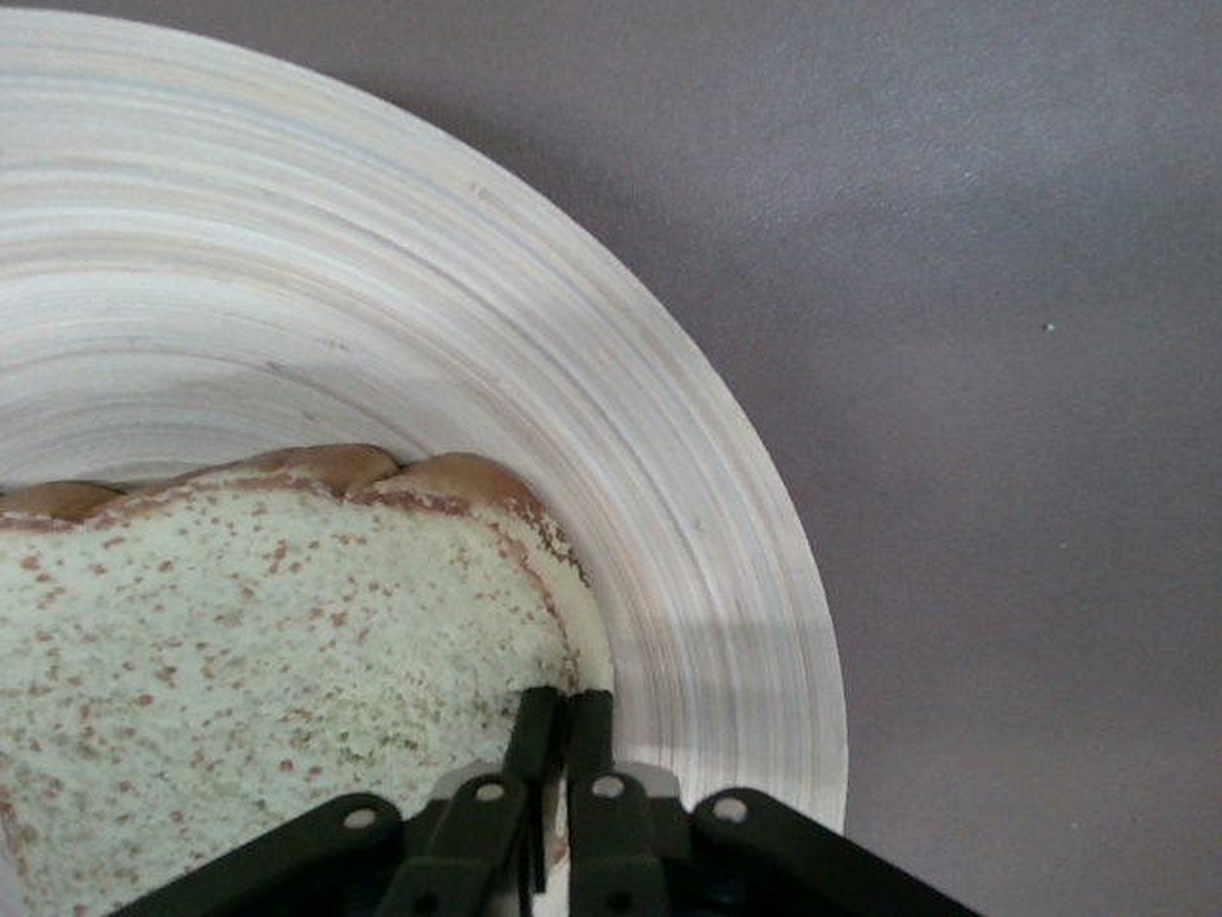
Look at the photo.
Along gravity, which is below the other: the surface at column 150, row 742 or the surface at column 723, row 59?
surface at column 723, row 59
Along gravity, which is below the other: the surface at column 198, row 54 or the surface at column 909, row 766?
surface at column 909, row 766
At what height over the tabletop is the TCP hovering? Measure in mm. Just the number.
32
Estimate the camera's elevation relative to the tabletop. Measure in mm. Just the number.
178
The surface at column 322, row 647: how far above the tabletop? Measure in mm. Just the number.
43
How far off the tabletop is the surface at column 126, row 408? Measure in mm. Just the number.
28
